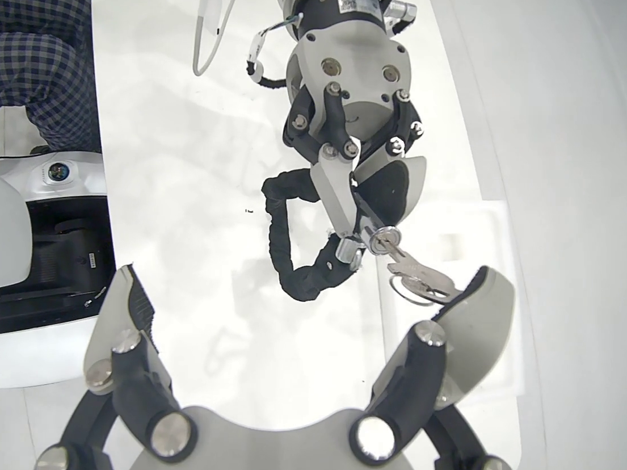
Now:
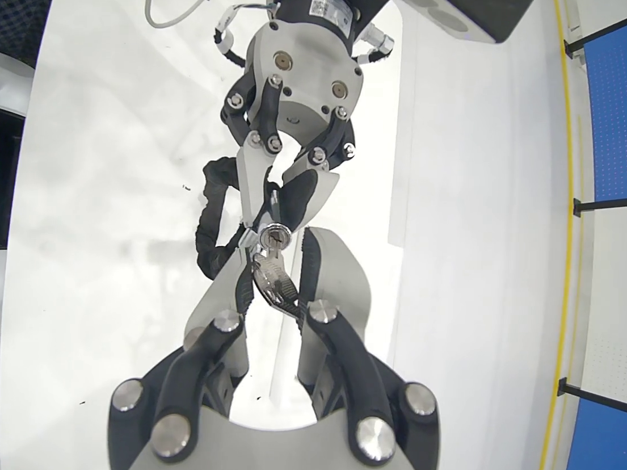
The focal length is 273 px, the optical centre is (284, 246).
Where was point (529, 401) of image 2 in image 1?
out of view
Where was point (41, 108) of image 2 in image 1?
[117, 184]
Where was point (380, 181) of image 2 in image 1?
[450, 135]
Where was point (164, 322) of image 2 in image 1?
[267, 343]
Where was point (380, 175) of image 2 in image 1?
[448, 128]
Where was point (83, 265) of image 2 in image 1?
[186, 307]
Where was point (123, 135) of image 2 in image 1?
[186, 183]
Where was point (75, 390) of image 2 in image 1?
hidden
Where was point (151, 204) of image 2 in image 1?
[225, 236]
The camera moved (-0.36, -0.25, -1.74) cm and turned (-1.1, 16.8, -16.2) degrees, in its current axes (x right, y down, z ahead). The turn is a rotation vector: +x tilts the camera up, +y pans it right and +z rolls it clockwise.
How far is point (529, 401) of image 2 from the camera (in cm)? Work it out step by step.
Same point in image 1: out of view, so can't triangulate
Depth ≈ 183.8 cm
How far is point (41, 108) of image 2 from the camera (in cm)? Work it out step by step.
Same point in image 1: (117, 184)
Lens distortion: too large to triangulate
Depth ≈ 33.6 cm
